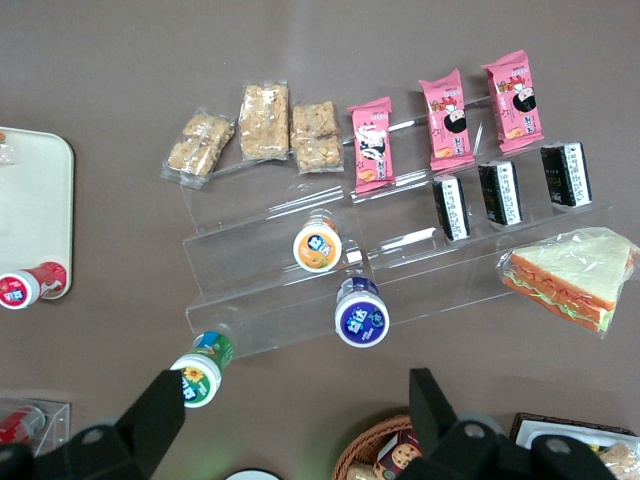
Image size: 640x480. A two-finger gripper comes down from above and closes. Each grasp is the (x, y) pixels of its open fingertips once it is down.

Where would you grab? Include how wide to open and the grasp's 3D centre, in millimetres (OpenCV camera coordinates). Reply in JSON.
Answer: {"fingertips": [[173, 135], [225, 163]], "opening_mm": 87, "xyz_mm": [-186, -136, 573]}

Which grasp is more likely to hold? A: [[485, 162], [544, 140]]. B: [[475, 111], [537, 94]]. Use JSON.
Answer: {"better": "B", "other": "off_balance"}

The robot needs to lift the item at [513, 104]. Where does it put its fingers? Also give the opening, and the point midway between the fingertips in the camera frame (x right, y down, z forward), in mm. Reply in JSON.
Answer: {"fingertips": [[477, 120], [538, 97]], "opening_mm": 89, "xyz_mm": [258, -186, 539]}

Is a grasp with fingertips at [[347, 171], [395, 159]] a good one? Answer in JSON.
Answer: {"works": true}

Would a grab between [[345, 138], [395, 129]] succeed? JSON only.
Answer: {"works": true}

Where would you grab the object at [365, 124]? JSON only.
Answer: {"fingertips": [[346, 148], [394, 145]]}

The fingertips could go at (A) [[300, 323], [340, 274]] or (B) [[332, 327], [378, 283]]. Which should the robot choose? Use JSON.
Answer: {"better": "B", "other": "slips"}

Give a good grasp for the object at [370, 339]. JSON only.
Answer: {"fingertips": [[325, 317], [394, 305]]}

